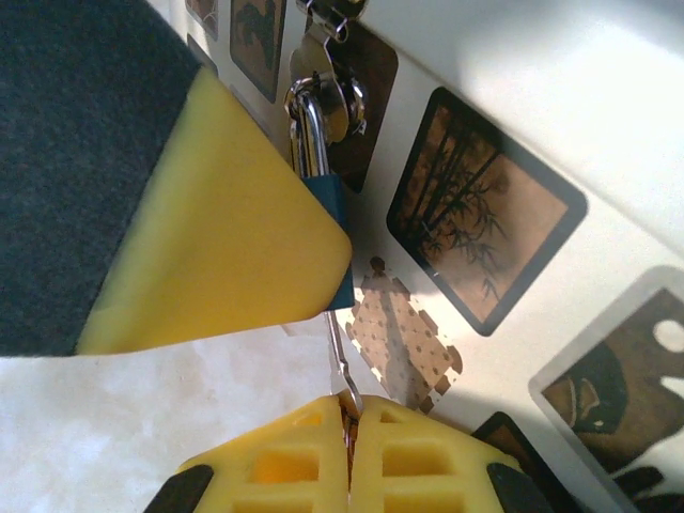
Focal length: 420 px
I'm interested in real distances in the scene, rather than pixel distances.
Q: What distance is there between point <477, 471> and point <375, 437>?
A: 2 centimeters.
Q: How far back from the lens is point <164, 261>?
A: 5 centimeters.
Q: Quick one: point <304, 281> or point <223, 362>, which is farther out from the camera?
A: Point <223, 362>.
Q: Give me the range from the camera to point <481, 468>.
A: 6 centimeters.
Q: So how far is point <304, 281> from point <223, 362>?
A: 12 centimeters.
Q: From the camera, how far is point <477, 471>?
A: 6 centimeters.
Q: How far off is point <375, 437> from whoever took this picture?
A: 7 centimeters.
